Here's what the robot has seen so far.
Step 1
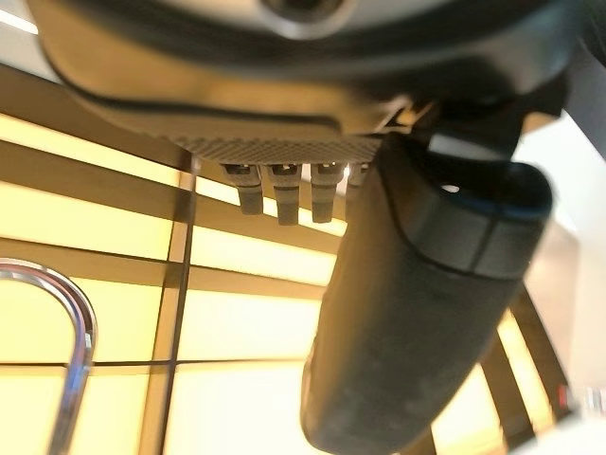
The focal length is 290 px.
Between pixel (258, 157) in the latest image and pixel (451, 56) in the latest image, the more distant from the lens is pixel (258, 157) in the latest image.
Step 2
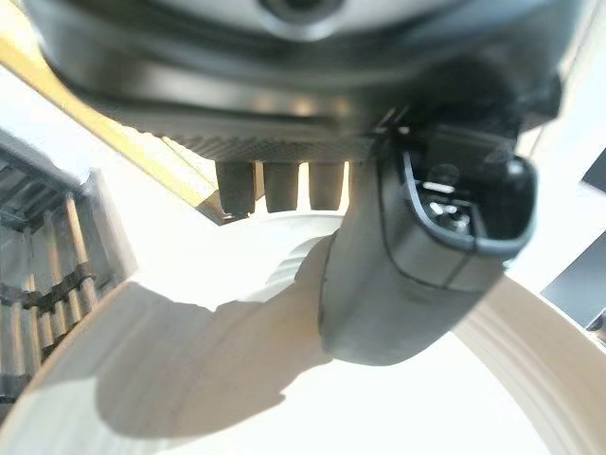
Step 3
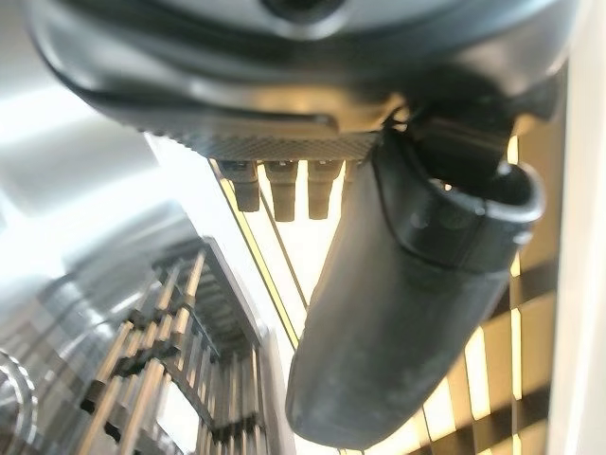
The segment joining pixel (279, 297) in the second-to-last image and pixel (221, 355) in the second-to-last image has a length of 30 millimetres.
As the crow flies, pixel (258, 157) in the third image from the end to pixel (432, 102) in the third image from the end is 49 millimetres.
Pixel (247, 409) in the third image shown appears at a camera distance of 397 millimetres.
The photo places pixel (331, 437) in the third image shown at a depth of 87 millimetres.
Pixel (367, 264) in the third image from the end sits 67 millimetres from the camera.
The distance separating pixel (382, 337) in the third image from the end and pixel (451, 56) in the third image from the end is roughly 58 millimetres.
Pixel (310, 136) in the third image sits 64 millimetres from the camera.
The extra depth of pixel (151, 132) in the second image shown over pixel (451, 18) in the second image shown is 22 millimetres.
